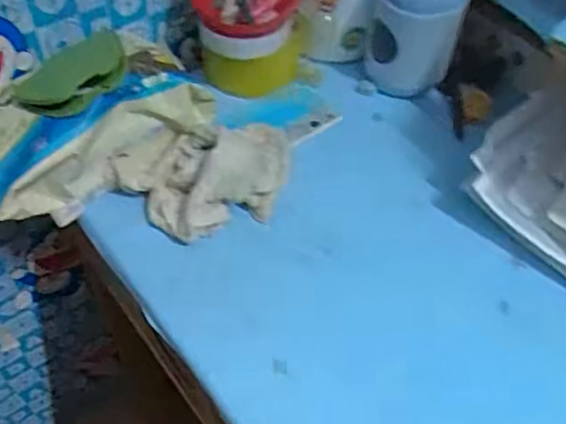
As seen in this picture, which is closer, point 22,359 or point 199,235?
point 199,235

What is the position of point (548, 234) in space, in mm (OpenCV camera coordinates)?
(193, 20, 439)

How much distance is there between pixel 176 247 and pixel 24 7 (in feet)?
0.710

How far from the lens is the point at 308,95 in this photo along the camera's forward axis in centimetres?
54.8

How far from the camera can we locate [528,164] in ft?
1.513

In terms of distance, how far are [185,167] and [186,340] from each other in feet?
0.434

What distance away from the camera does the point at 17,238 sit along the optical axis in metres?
0.580

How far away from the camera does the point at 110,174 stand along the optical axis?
44.8cm

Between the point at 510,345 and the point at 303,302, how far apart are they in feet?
0.504

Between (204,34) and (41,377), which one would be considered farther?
(41,377)

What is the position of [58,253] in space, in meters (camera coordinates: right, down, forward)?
(-0.263, 0.051, 0.645)

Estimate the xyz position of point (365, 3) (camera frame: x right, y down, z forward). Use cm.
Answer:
(6.8, -17.6, 53.0)

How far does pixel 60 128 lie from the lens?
420 mm

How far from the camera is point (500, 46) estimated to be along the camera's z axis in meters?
0.590

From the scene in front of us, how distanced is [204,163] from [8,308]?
37.7 cm

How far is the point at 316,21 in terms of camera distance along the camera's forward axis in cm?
52.6

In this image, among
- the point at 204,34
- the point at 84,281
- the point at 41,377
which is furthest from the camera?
the point at 41,377

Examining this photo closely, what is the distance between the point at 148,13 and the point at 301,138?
6.82 inches

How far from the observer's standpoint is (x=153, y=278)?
17.29 inches

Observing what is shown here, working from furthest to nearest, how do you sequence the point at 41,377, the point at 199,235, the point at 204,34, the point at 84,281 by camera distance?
1. the point at 41,377
2. the point at 84,281
3. the point at 204,34
4. the point at 199,235

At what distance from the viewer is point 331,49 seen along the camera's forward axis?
22.16 inches

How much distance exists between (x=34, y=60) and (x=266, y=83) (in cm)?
23.0

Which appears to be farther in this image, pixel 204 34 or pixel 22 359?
pixel 22 359
